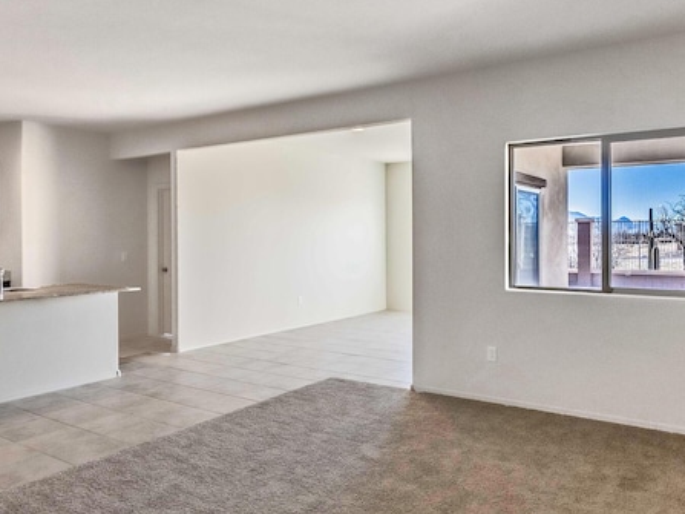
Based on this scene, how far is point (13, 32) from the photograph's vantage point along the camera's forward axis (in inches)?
155

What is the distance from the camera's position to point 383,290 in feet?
35.3

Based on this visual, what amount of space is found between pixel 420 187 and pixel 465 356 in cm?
148

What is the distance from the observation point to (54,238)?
722 cm

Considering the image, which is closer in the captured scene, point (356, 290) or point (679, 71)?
point (679, 71)

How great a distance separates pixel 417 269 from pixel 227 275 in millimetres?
3403

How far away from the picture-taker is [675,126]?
3639 mm

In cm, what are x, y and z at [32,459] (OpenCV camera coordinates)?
(-190, 125, 369)

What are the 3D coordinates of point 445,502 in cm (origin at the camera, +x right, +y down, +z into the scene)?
(52, 124, 283)

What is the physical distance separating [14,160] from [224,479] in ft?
17.8

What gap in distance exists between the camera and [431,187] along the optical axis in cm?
482

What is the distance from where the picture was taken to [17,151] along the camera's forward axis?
6.96 meters

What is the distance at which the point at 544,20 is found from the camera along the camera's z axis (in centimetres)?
345

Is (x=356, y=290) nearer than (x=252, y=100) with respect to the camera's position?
No

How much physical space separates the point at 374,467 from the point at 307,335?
4.73m

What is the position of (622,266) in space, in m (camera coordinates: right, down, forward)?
(2.08, 0.07, 4.06)

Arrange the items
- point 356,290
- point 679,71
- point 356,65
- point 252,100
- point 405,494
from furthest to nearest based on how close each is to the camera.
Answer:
point 356,290 > point 252,100 > point 356,65 > point 679,71 > point 405,494

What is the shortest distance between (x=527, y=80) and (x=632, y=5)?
1.12 meters

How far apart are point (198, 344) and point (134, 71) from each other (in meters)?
3.52

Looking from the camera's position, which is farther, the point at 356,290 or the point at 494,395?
the point at 356,290

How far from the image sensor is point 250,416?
14.3ft

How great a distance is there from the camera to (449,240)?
472 centimetres

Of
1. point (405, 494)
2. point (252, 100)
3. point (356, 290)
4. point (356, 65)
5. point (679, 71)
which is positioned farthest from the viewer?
point (356, 290)
